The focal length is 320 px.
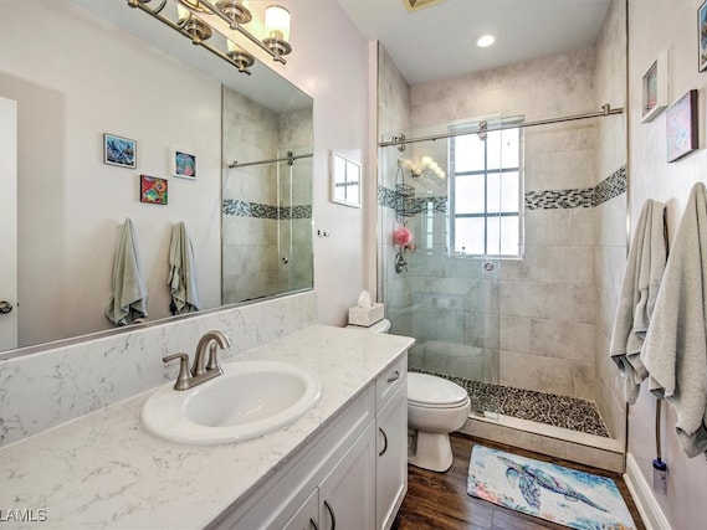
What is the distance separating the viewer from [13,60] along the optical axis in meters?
0.74

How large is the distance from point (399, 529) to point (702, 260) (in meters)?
1.51

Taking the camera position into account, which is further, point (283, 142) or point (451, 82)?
point (451, 82)

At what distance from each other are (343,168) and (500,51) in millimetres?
1615

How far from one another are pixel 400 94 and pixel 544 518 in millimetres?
3011

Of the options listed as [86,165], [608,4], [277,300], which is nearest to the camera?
[86,165]

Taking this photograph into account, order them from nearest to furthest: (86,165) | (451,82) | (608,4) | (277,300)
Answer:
(86,165) < (277,300) < (608,4) < (451,82)

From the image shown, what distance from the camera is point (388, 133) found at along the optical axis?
2.51 metres

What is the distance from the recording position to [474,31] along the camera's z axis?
2.23 m

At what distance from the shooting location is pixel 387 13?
2068 millimetres

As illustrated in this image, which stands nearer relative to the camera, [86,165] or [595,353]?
[86,165]

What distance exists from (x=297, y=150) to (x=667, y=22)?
1595 mm

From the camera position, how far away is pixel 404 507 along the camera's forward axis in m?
1.54

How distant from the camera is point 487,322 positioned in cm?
238

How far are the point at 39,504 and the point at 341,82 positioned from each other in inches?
86.9

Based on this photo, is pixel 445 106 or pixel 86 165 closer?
pixel 86 165

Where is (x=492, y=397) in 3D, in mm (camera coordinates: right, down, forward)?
(994, 946, 2281)

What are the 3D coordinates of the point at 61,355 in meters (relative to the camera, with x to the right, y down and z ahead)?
(-0.72, 0.22, 0.81)

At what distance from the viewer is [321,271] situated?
6.14 ft

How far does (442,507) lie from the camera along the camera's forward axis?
5.05 ft

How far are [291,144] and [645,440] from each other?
219cm

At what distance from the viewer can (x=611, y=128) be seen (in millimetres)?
1988

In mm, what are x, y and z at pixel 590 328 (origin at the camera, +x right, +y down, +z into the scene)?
(1792, 476, 2402)
